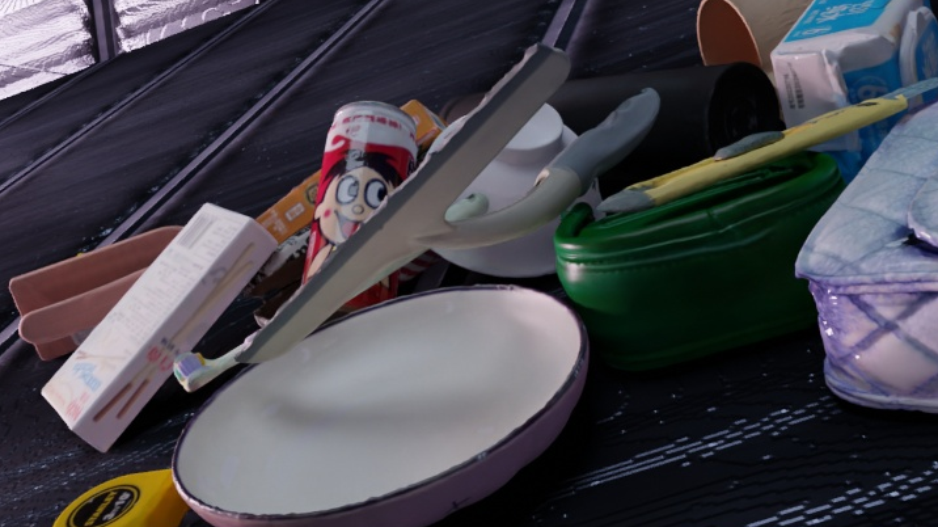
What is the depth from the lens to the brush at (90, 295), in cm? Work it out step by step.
Opposite edges: (9, 288), (182, 228)
Real span across the line of sight ≈ 12.8 cm
Span in the image = √((182 − 9)² + (288 − 228)²) = 183 px
Focal length ≈ 1200 px
Depth = focal length × real span / span in the image = 1200 × 12.8 / 183 = 83.9 cm
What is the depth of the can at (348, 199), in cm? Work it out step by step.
Opposite edges: (378, 102), (344, 313)
Real span across the line of sight ≈ 12.0 cm
Span in the image = √((378 − 344)² + (313 − 102)²) = 214 px
Depth = focal length × real span / span in the image = 1200 × 12.0 / 214 = 67.3 cm
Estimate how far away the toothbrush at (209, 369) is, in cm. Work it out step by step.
Opposite edges: (176, 380), (488, 205)
Real span across the line of sight ≈ 18.4 cm
Span in the image = √((488 − 176)² + (380 − 205)²) = 358 px
Depth = focal length × real span / span in the image = 1200 × 18.4 / 358 = 61.7 cm
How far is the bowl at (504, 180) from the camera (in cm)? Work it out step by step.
Opposite edges: (543, 105), (543, 276)
Real span across the line of sight ≈ 9.7 cm
Span in the image = 276 − 105 = 171 px
Depth = focal length × real span / span in the image = 1200 × 9.7 / 171 = 68.1 cm
